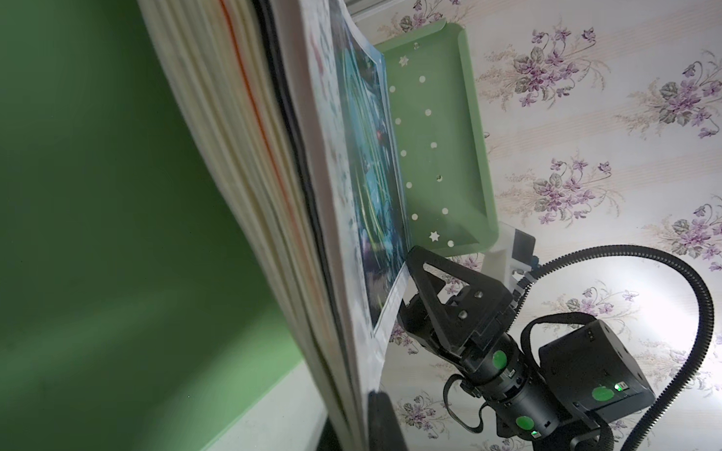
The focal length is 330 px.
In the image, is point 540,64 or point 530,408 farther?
point 540,64

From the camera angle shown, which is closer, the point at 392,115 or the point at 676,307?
the point at 392,115

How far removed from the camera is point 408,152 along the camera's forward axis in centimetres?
32.7

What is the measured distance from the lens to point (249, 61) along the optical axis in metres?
0.063

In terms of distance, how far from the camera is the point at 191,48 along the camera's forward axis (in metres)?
0.061

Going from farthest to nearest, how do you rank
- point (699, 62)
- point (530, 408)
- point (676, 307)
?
point (676, 307)
point (699, 62)
point (530, 408)

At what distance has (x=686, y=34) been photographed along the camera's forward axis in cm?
50.7

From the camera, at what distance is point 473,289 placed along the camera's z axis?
28.8cm

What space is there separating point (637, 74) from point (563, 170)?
174 mm

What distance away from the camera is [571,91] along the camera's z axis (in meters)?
0.572

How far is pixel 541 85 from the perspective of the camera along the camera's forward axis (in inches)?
22.96

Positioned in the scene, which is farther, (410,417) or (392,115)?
(410,417)

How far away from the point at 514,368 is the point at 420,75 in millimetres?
273

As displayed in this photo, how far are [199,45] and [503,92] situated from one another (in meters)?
0.648

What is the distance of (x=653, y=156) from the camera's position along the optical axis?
1.838ft

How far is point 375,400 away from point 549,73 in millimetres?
658

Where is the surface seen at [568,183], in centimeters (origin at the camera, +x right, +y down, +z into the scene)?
(38.5, -7.4, 61.0)

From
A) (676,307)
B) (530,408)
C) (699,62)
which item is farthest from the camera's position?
(676,307)

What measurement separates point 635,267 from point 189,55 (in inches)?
30.55

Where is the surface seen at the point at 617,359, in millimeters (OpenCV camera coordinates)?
(211, 103, 271)

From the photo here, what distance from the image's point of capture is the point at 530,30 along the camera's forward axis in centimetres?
56.7

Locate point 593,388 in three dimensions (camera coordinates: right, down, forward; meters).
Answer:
(0.196, 0.129, 0.279)

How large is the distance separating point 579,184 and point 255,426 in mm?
662
